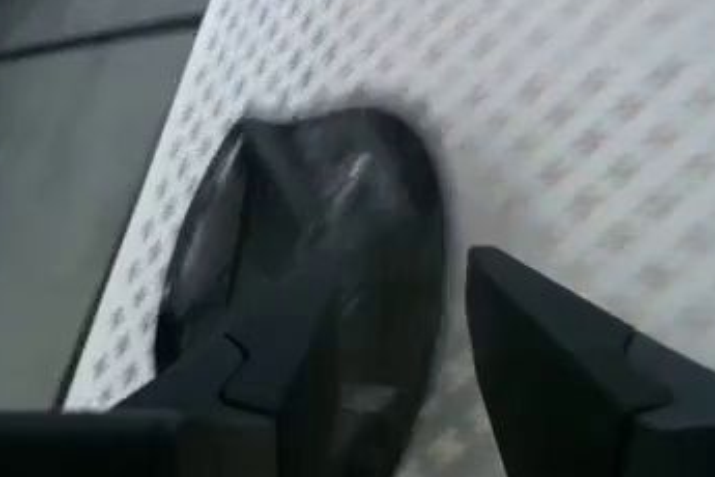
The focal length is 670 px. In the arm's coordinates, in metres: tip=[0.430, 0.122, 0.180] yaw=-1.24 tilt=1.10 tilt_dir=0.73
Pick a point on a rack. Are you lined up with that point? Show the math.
Rack: pixel (612, 54)
Going straight down, the gripper lands at: (530, 359)
Error right in the image ~ 0.033 m
Error up in the image ~ 0.067 m
Image right, in the arm's axes = (cos(yaw), sin(yaw)) = (cos(-1.24), sin(-1.24)) = (0.325, -0.946)
Image up, in the arm's axes = (-sin(yaw), cos(yaw)) = (0.946, 0.325)
Move = error right * image right + error up * image up = 0.033 * (0.325, -0.946) + 0.067 * (0.946, 0.325) = (0.074, -0.009) m
Target = tip + move = (0.430, 0.122) + (0.074, -0.009) = (0.504, 0.113) m
Distance to move = sqrt(0.074**2 + (-0.009)**2) = 0.075 m
Lined up (within 0.02 m)? 0.075 >= 0.02, so no
